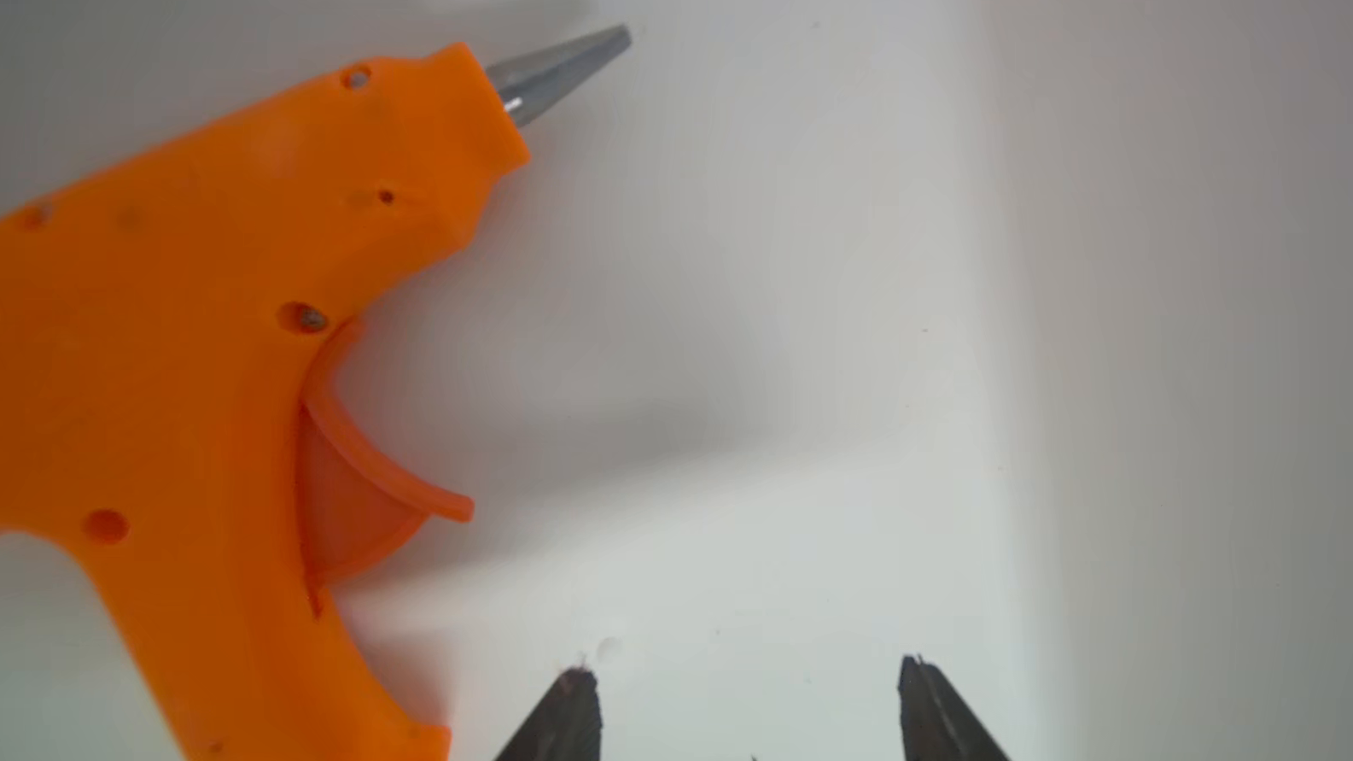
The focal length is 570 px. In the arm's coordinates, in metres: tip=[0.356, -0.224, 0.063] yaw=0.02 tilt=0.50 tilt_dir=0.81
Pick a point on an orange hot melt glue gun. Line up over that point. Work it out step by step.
Orange hot melt glue gun: pixel (136, 424)
Where the gripper would land: (673, 582)
Offset right in the picture ≈ -0.081 m
Offset up in the picture ≈ 0.045 m
Picture right, in the arm's axes = (cos(yaw), sin(yaw)) = (cos(0.02), sin(0.02)) = (1.000, 0.020)
Picture up, in the arm's axes = (-sin(yaw), cos(yaw)) = (-0.020, 1.000)
Move = offset right × picture right + offset up × picture up = -0.081 × (1.000, 0.020) + 0.045 × (-0.020, 1.000) = (-0.082, 0.043) m
Goal = tip + move = (0.356, -0.224) + (-0.082, 0.043) = (0.274, -0.181) m
Length of the move = √((-0.082)² + 0.043²) = 0.093 m
Lined up before moving (within 0.02 m)? 0.093 ≥ 0.02, so no
